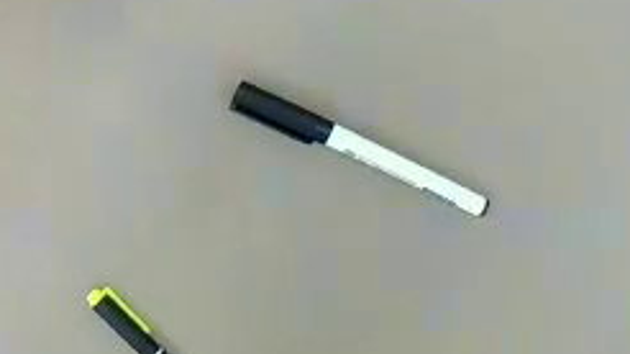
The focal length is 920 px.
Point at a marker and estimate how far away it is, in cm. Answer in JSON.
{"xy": [252, 103], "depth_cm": 44.3}
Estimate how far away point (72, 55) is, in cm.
45.3
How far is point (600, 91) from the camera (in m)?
0.439
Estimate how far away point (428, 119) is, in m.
0.450
